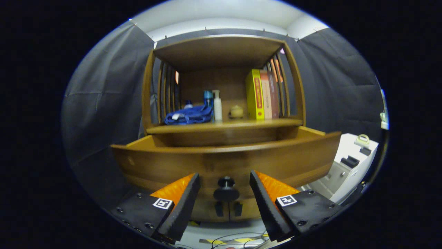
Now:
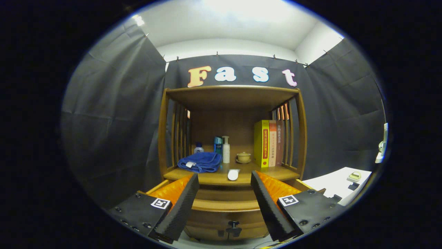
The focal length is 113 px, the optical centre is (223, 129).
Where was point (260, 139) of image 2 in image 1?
[252, 89]
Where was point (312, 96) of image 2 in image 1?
[305, 63]
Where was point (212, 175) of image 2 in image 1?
[202, 125]
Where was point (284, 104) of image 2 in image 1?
[273, 57]
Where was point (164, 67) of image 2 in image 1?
[153, 46]
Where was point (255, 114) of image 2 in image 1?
[245, 71]
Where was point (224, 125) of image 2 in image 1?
[214, 83]
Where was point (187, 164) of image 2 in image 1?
[173, 117]
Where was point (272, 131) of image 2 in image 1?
[264, 80]
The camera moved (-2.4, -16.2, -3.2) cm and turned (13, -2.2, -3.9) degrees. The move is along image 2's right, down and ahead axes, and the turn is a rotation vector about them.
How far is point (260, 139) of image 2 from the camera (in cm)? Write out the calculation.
In image 1: (252, 89)
Lens distortion: too large to triangulate
Estimated depth ≈ 62.9 cm
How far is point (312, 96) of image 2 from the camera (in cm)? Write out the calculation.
In image 1: (305, 63)
Lens distortion: too large to triangulate
Estimated depth ≈ 100.1 cm
